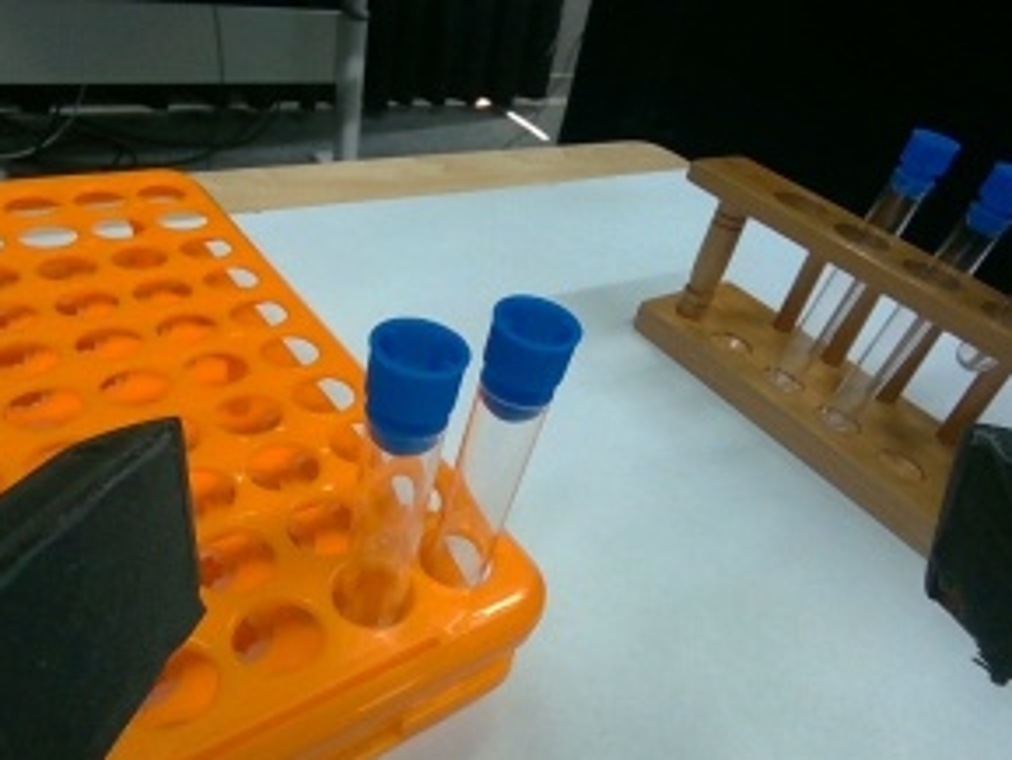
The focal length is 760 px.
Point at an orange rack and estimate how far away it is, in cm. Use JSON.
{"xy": [50, 306], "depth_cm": 22.5}
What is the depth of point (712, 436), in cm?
31.8
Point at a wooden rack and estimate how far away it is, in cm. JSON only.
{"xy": [709, 323], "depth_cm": 35.9}
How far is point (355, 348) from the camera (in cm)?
31.9
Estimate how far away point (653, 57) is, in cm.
135.0
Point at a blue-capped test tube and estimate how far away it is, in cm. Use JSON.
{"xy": [534, 341], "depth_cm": 13.6}
